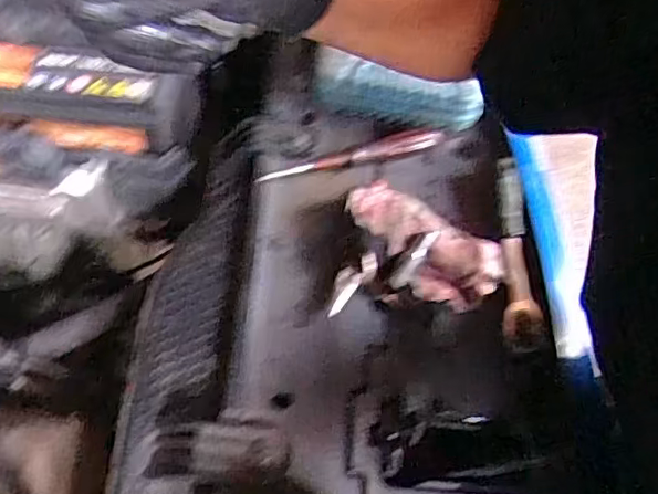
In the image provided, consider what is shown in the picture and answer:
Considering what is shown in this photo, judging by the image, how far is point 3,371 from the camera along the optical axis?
2.249ft

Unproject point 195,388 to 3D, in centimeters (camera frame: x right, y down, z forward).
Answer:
(-11.5, 12.1, 55.1)

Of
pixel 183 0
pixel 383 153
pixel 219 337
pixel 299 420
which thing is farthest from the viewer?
pixel 383 153

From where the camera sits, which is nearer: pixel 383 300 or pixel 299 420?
pixel 299 420

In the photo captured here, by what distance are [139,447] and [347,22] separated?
378 millimetres

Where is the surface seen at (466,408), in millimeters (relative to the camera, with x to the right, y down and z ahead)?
(116, 136, 552)

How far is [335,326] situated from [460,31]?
0.919 feet

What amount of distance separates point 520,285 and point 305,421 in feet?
0.753

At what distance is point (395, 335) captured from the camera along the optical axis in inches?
22.52

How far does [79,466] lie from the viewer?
0.603 metres

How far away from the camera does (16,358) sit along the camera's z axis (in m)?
0.695

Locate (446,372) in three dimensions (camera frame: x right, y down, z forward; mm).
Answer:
(101, 108, 561)

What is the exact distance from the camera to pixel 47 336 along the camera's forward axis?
28.37 inches

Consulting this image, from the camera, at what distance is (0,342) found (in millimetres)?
690

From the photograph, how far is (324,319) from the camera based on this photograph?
0.570m

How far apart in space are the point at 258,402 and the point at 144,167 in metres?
0.317

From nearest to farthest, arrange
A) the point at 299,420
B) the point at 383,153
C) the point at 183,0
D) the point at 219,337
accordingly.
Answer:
the point at 183,0 → the point at 299,420 → the point at 219,337 → the point at 383,153

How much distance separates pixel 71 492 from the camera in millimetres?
582

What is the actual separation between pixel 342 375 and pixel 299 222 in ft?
0.482

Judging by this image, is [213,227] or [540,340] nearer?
[540,340]

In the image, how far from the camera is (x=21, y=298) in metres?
0.959

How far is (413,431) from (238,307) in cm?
18.5

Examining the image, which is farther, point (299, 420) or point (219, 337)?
point (219, 337)
